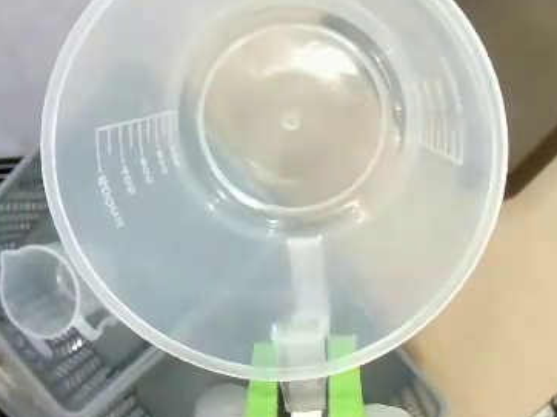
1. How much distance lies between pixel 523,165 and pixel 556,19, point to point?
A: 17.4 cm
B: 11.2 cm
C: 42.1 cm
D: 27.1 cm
A
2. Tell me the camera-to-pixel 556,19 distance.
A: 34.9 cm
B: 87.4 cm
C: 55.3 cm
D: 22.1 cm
C
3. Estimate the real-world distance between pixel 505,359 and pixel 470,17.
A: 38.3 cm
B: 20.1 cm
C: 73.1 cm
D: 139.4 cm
A
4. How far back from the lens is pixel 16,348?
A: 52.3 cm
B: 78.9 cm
A
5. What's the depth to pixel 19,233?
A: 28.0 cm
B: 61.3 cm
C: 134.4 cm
B
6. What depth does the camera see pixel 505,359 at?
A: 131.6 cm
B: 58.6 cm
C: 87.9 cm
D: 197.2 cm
B
